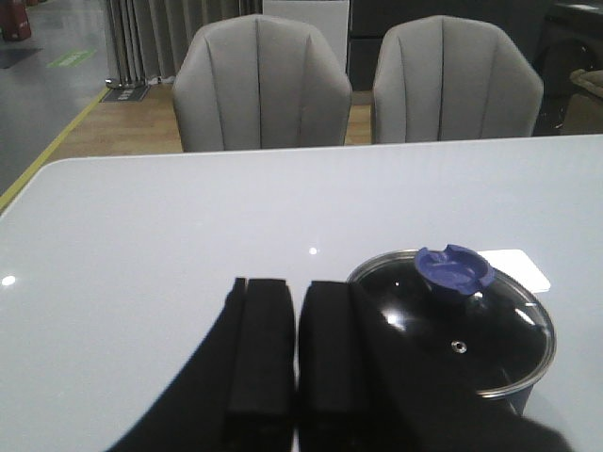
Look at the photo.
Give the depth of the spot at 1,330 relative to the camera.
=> The spot at 1,330 lies at roughly 48.3 cm from the camera.
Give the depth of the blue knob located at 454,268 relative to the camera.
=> The blue knob located at 454,268 lies at roughly 37.0 cm from the camera.
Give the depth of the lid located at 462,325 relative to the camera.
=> The lid located at 462,325 lies at roughly 36.3 cm from the camera.
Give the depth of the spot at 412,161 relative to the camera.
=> The spot at 412,161 lies at roughly 85.4 cm from the camera.
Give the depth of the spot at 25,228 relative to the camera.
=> The spot at 25,228 lies at roughly 64.8 cm from the camera.
